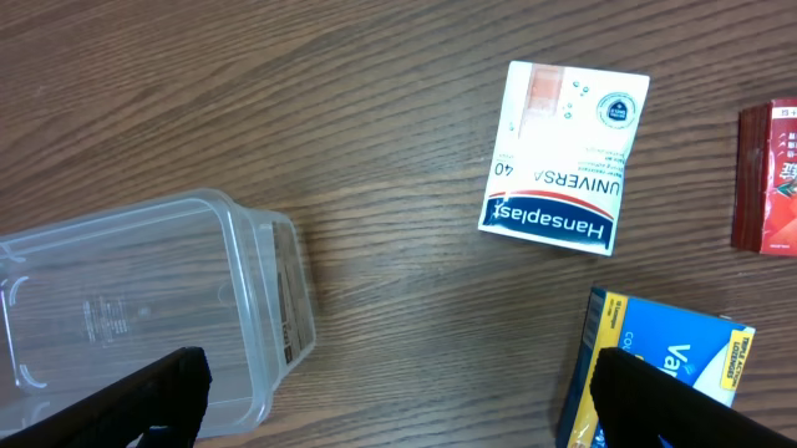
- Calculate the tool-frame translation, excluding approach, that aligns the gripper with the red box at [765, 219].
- right by 20.9 centimetres, down by 2.2 centimetres
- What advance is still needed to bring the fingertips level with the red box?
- approximately 13.6 centimetres
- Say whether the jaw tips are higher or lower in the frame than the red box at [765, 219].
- lower
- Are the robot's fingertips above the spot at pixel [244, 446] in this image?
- yes
